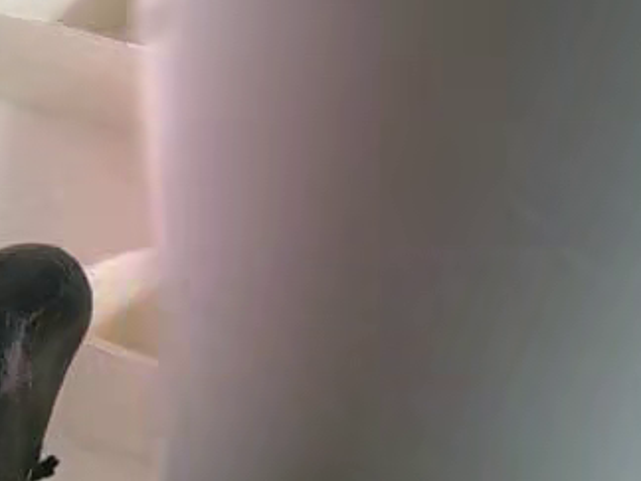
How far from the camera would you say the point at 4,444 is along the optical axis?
0.072 metres

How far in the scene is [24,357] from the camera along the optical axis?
76 mm

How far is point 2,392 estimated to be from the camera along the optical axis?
0.072m

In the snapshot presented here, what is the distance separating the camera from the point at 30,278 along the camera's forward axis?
78mm
